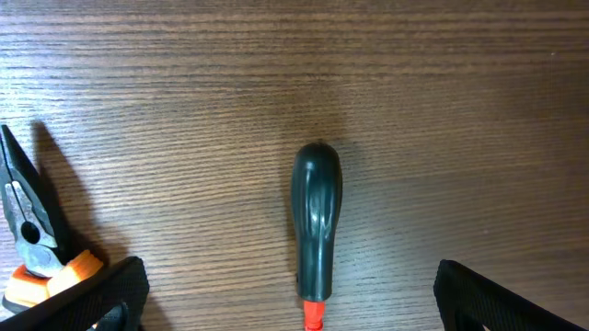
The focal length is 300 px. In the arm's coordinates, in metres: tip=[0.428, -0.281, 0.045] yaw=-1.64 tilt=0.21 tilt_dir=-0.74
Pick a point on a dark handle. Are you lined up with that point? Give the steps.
Dark handle: at (316, 185)
Going straight down, the gripper lands at: (277, 205)
Error right in the picture ≈ 0.015 m
Error up in the picture ≈ 0.016 m
Picture right, in the arm's axes = (cos(yaw), sin(yaw)) = (cos(-1.64), sin(-1.64)) = (-0.069, -0.998)
Picture up, in the arm's axes = (-sin(yaw), cos(yaw)) = (0.998, -0.069)
Move = error right × picture right + error up × picture up = 0.015 × (-0.069, -0.998) + 0.016 × (0.998, -0.069) = (0.015, -0.016) m
Target = tip + move = (0.428, -0.281) + (0.015, -0.016) = (0.443, -0.297) m
Length of the move = √(0.015² + (-0.016)²) = 0.022 m
Lined up (within 0.02 m)? 0.022 ≥ 0.02, so no
